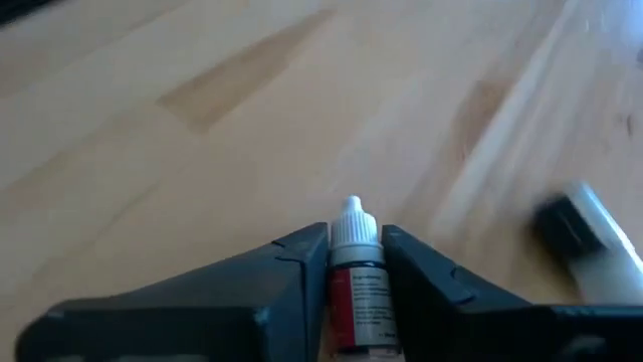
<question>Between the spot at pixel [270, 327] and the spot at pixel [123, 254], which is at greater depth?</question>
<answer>spot at pixel [123, 254]</answer>
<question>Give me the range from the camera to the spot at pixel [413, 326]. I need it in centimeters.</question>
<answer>7.7</answer>
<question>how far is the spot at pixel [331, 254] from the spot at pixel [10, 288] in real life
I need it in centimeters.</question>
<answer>9.5</answer>
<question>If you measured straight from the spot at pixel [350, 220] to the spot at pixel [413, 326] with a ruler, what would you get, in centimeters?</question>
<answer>3.3</answer>
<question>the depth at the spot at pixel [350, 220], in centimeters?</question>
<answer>9.7</answer>
